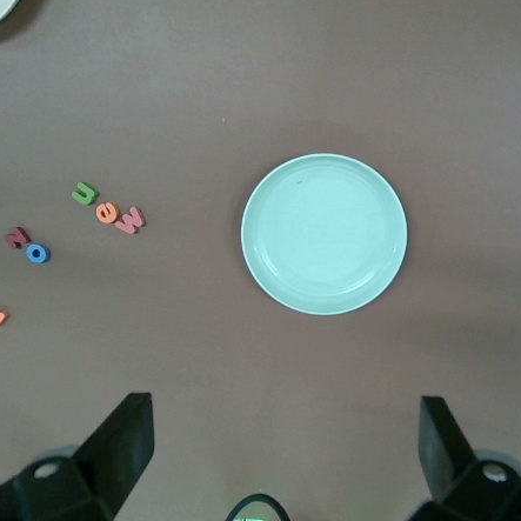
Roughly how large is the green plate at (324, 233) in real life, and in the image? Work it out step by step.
True span ≈ 19.8 cm
Edges: (241, 234), (407, 234)
Span in the image = 407 - 241 = 166 px
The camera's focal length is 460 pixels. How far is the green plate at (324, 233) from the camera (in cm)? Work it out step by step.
Depth = focal length * true span / span in the image = 460 * 19.8 / 166 = 54.9 cm
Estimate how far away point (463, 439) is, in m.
0.120
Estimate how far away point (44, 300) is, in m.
0.605
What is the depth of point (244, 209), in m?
0.567
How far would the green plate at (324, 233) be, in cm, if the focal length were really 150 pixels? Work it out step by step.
Depth = focal length * true span / span in the image = 150 * 19.8 / 166 = 17.9 cm
